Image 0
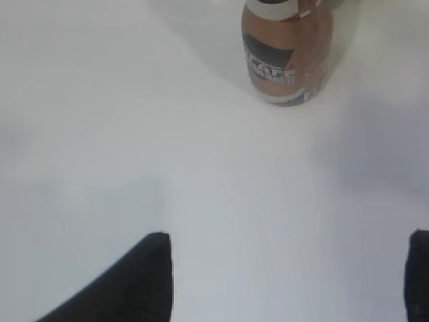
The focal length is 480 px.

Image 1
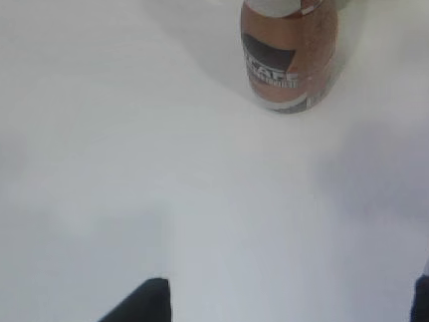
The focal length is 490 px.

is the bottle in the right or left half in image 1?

right

